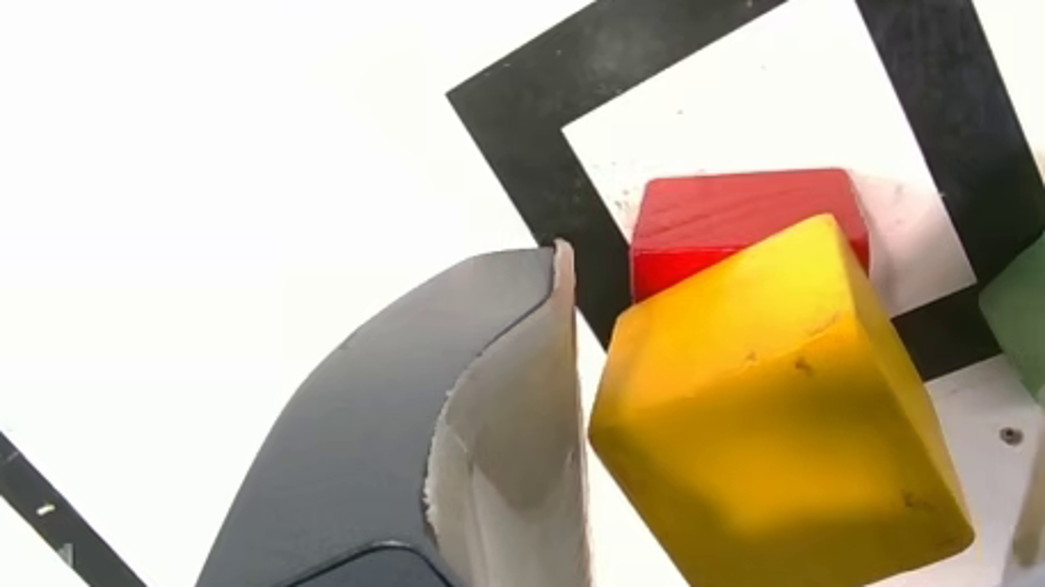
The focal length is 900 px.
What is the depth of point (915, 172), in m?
0.178
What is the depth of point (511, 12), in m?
0.177
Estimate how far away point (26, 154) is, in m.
0.210
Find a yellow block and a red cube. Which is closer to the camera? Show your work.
Yellow block: at (764, 423), depth ~ 11.6 cm
Red cube: at (698, 218), depth ~ 16.3 cm
Compare the depths: 11.6 < 16.3
Answer: yellow block
